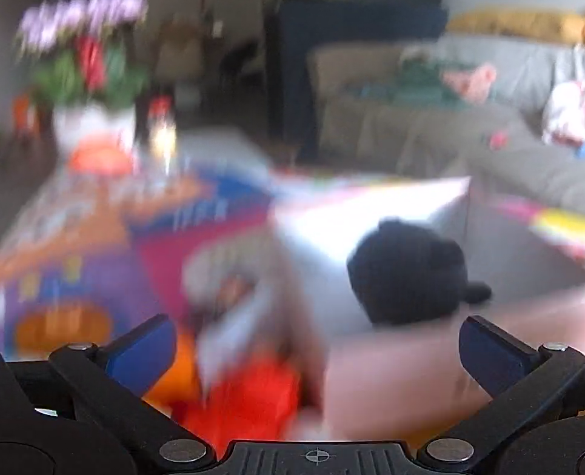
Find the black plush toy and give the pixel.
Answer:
[407,272]

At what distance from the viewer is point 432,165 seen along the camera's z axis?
4.109 feet

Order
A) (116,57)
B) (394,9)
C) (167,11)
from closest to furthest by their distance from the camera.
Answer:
(116,57) < (394,9) < (167,11)

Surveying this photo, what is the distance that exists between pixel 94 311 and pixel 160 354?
253 mm

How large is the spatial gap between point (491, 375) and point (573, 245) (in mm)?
372

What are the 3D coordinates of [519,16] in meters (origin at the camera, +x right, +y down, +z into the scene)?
(0.925, -0.897, 1.521)

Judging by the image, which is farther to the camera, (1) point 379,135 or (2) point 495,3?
(2) point 495,3

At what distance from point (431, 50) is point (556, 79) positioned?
2.672ft

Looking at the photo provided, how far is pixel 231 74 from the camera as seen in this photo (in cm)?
406.8

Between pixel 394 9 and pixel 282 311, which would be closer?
pixel 282 311

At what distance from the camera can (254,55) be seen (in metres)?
3.916

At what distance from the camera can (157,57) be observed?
12.041ft

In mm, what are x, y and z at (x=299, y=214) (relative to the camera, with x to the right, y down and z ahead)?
(5, -19, 376)

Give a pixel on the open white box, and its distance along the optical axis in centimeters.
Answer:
[395, 380], 21.9 centimeters

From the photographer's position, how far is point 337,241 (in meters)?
0.389

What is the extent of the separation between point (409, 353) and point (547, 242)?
0.511 feet

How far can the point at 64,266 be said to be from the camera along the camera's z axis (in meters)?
0.395

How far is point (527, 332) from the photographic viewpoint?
227mm

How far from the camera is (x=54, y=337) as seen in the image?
0.309 meters
